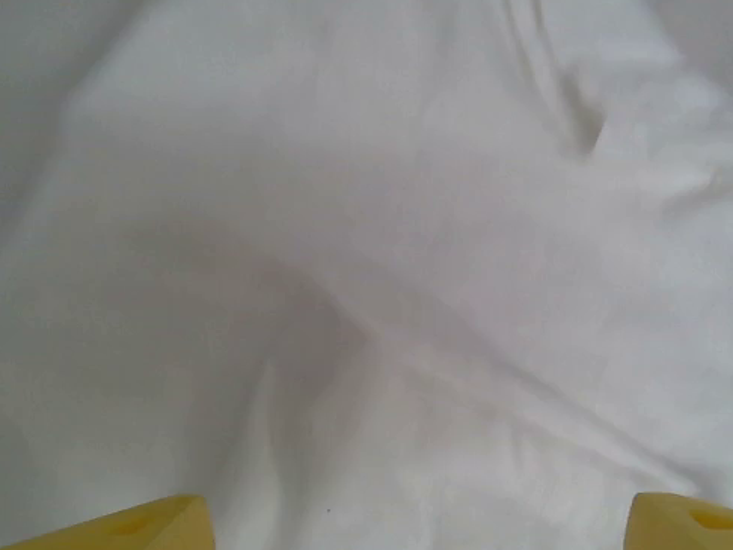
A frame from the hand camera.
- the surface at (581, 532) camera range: 0.181 m
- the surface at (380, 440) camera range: 0.172 m
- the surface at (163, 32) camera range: 0.186 m
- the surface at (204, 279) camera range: 0.171 m
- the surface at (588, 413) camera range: 0.192 m
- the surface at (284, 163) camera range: 0.186 m
